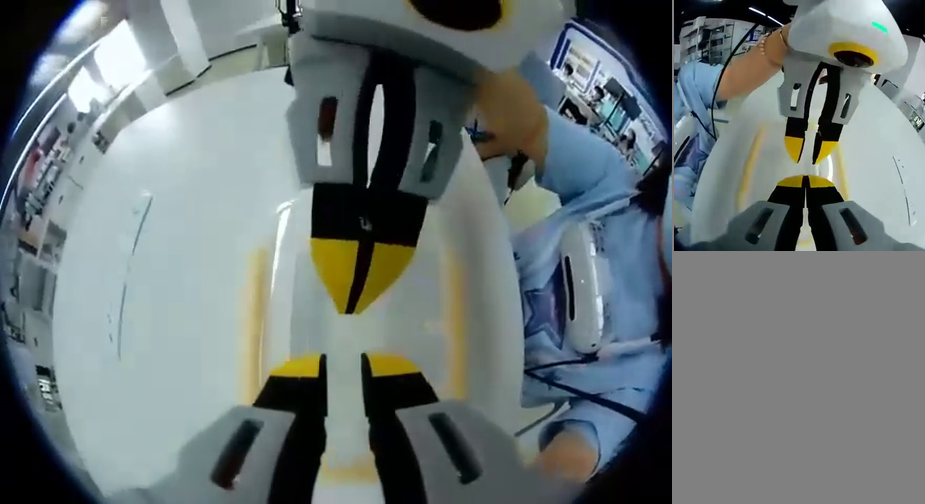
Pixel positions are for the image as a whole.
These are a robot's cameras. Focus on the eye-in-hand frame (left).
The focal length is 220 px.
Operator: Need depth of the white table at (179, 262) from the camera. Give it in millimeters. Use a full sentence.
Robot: From the lens, the white table at (179, 262) is about 238 millimeters away.
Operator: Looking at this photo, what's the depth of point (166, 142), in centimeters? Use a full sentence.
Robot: Seen from the camera, point (166, 142) lies at a depth of 35.5 centimeters.
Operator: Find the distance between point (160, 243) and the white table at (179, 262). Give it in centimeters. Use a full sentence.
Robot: Measured point to point, point (160, 243) and the white table at (179, 262) are 6.6 centimeters apart.
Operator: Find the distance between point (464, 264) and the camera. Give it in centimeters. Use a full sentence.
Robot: The depth of point (464, 264) is 22.3 centimeters.
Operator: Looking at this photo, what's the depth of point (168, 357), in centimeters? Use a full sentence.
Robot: Seen from the camera, point (168, 357) lies at a depth of 19.1 centimeters.
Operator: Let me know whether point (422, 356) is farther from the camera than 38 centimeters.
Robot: Nope.
